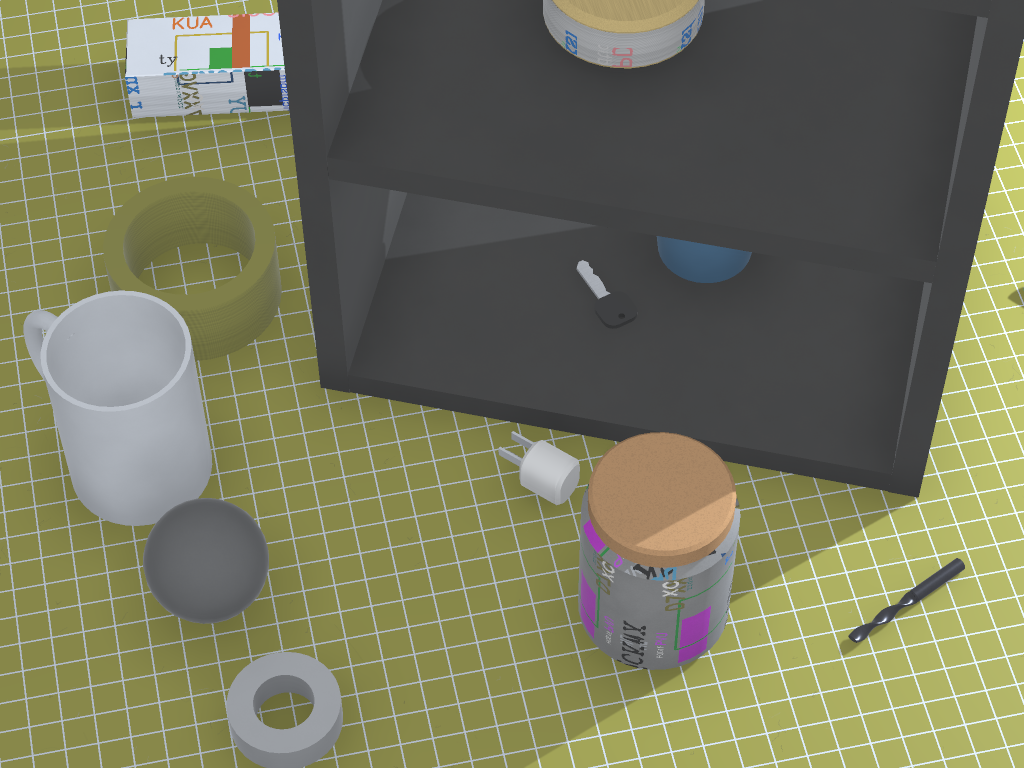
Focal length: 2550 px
The range from the camera to the plug at column 545, row 469 is 1.40m.
The range from the camera to the point at column 167, row 321 is 1.37m.
The range from the camera to the key at column 607, row 300 is 1.47m.
The range from the camera to the point at column 193, row 148 is 1.57m.
